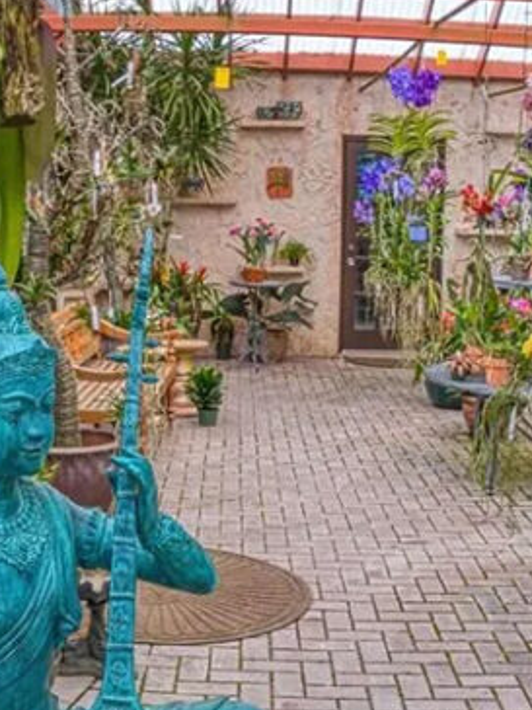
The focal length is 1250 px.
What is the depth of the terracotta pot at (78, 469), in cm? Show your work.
Edge pixels: (84, 427), (84, 507)
Actual span ≈ 35.0 cm
Span in the image = 507 - 427 = 80 px
Depth = focal length · actual span / span in the image = 1250 · 35.0 / 80 = 546.9 cm
